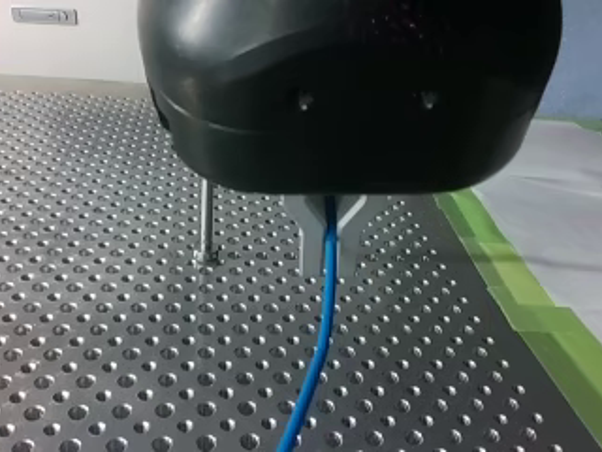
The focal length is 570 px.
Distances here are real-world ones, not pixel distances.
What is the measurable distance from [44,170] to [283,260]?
23.1cm

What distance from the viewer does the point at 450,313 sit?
37.0 cm

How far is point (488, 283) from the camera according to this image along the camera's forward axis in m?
0.407

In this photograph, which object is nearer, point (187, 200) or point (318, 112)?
point (318, 112)

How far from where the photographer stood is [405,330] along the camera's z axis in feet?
1.162

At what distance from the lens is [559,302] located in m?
0.399

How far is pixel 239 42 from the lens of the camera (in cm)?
7.8

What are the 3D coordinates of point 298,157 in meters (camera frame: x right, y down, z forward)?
(0.000, -0.011, 0.089)

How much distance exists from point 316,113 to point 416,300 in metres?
0.310

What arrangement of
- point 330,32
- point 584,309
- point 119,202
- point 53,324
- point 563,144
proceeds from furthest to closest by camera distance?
point 563,144, point 119,202, point 584,309, point 53,324, point 330,32

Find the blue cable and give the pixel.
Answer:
(324, 330)

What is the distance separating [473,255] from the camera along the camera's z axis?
44.1 centimetres

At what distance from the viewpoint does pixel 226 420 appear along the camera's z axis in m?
0.274

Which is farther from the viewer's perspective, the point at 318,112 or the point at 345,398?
the point at 345,398

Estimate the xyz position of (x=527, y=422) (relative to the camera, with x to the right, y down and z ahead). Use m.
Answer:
(0.116, 0.101, 0.296)

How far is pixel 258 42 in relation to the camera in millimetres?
78

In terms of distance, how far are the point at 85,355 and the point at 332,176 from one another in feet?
0.835

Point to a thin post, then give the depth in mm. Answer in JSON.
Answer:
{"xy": [204, 225], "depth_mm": 382}

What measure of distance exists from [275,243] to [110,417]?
0.187 m
